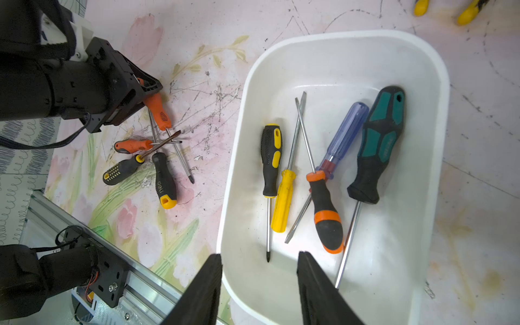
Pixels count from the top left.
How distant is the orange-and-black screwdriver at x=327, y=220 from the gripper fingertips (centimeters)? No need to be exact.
approx 11 centimeters
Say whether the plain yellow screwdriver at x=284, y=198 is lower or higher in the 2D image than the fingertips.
The plain yellow screwdriver at x=284, y=198 is higher in the 2D image.
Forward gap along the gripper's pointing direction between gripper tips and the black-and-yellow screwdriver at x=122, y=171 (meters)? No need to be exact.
That'd be 0.21 meters.
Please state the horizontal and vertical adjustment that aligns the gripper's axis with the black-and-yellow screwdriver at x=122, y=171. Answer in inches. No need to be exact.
Shift 9 inches to the left and 3 inches down.
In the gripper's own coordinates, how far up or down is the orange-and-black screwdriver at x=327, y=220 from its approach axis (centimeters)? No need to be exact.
Shift 5 centimeters down.
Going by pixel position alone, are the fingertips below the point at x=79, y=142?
Yes.
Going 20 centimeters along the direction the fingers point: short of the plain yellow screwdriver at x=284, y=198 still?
No
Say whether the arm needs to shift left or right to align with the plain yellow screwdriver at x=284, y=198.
I'd say right.
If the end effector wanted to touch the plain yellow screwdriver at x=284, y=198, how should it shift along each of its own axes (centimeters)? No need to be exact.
The TCP reaches the plain yellow screwdriver at x=284, y=198 after a tool-frame translation of 3 centimeters to the right, 5 centimeters down and 11 centimeters forward.
